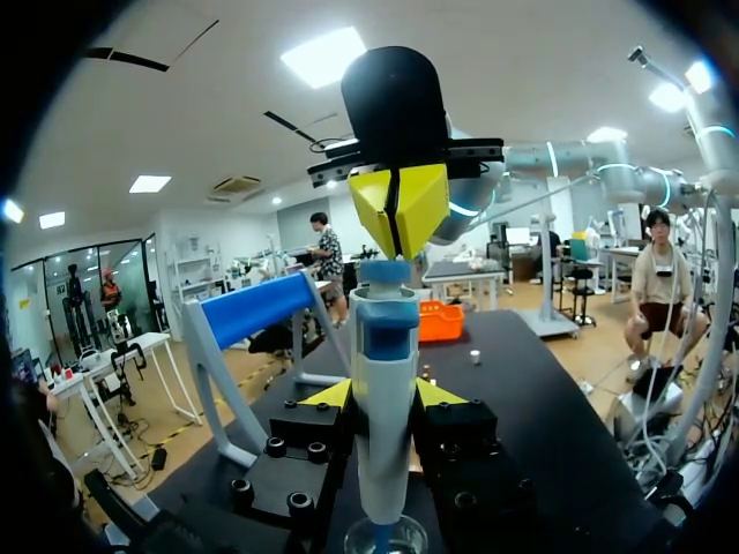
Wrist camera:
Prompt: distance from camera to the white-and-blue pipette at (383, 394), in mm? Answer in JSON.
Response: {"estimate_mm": 84}

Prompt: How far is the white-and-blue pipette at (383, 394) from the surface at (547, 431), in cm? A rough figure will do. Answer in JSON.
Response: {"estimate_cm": 37}

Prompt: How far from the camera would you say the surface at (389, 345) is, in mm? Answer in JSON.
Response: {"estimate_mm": 80}

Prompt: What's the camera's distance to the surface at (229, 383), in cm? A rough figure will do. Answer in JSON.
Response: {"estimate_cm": 24}

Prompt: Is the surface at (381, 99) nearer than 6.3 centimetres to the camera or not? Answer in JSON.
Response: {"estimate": false}

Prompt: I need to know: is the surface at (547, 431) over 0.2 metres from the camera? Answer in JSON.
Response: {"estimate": true}

